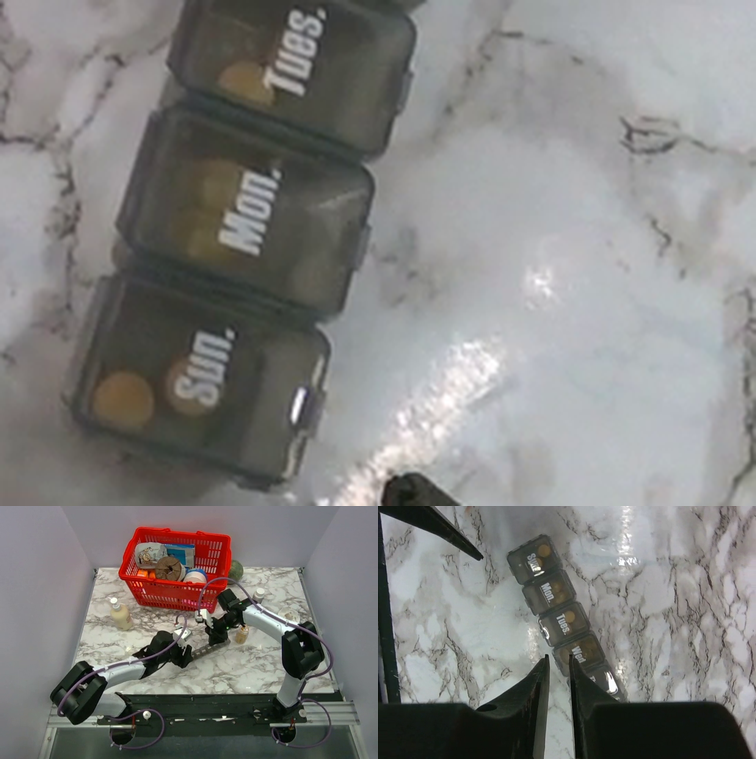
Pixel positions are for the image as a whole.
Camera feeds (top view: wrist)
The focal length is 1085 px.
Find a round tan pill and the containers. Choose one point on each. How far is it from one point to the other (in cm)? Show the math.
Round tan pill: pixel (122, 399), depth ≈ 17.0 cm
Containers: pixel (288, 79), depth ≈ 18.0 cm
Gap across the image ≈ 5.9 cm
Depth gap = 18.0 − 17.0 = 1.0 cm
Straight-line distance = √(gap across the image² + depth gap²) = √(5.9² + 1.0²) = 6.0 cm
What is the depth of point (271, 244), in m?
0.18
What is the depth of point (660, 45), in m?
0.22
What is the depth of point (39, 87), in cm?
19.3
